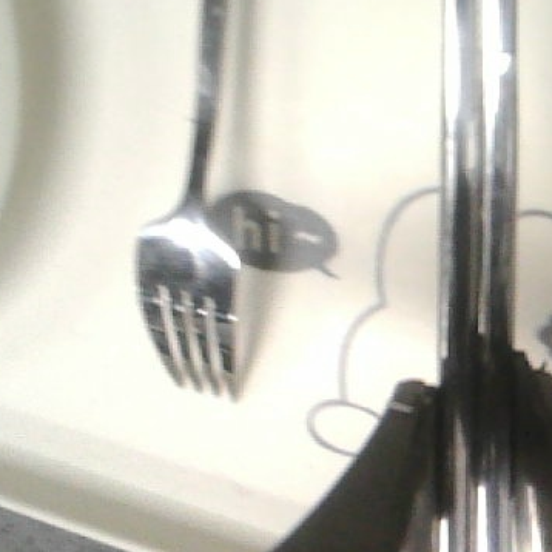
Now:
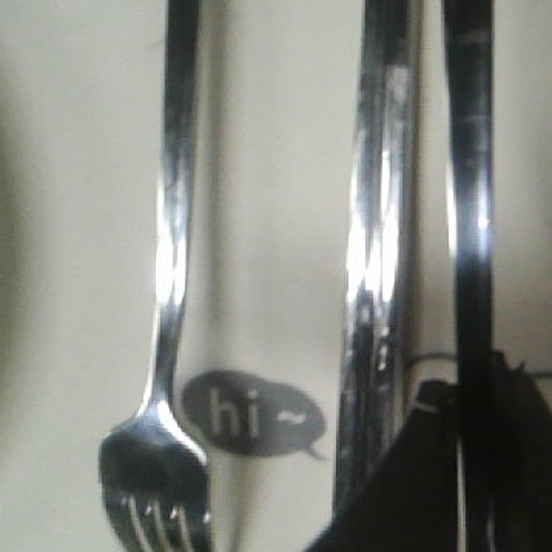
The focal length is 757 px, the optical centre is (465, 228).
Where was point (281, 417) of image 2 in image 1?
[299, 236]
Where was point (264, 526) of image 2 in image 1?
[278, 333]
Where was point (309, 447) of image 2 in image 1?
[322, 266]
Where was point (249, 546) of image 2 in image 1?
[263, 350]
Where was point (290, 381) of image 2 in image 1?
[310, 205]
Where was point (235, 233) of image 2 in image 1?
[267, 65]
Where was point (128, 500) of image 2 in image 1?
[162, 294]
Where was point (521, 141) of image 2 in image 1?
out of view
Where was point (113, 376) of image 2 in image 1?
[149, 192]
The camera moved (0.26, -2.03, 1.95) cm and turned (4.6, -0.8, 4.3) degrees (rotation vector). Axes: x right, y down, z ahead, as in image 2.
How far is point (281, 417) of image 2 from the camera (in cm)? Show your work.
Same point in image 1: (299, 236)
Lens distortion: small
Without the rotation = (299, 236) rotated by (-4.6, 0.8, -4.3) degrees = (313, 309)
Shift in y = 309 - 417 = -108 px
Pixels from centre = 309 - 228 = 81 px
Depth = (focal length * move down - pixels from centre * move ahead) / shift = (757 * (-2.03) - 81 * 1.95) / (-108) = (-1536.71 - 157.95) / (-108) = -1694.66 / (-108) = 15.7 cm
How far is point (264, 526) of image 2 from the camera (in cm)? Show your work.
Same point in image 1: (278, 333)
Lens distortion: small
Without the rotation = (278, 333) rotated by (-4.6, 0.8, -4.3) degrees = (297, 409)
Shift in y = 409 - 526 = -117 px
Pixels from centre = 409 - 228 = 181 px
Depth = (focal length * move down - pixels from centre * move ahead) / shift = (757 * (-2.03) - 181 * 1.95) / (-117) = (-1536.71 - 352.95) / (-117) = -1889.66 / (-117) = 16.2 cm
